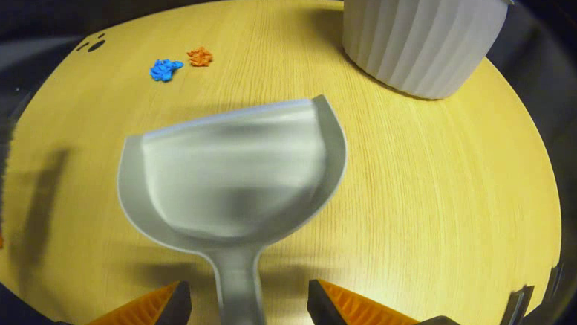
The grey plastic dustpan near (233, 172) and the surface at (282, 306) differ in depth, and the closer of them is the surface at (282, 306).
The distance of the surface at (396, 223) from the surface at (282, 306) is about 13 centimeters.
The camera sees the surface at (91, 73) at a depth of 31 centimeters.
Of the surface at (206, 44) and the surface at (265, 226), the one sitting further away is the surface at (206, 44).
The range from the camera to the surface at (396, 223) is 20 centimeters.
